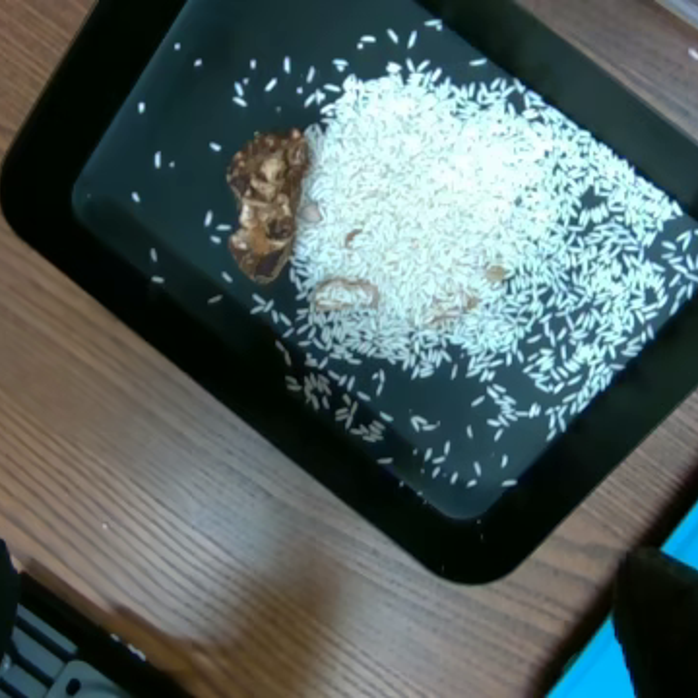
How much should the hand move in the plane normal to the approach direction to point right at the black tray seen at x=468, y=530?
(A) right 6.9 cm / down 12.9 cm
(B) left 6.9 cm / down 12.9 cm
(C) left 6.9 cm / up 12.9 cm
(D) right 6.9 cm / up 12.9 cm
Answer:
(A) right 6.9 cm / down 12.9 cm
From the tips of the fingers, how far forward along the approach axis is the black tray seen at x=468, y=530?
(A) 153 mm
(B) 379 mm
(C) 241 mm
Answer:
(A) 153 mm
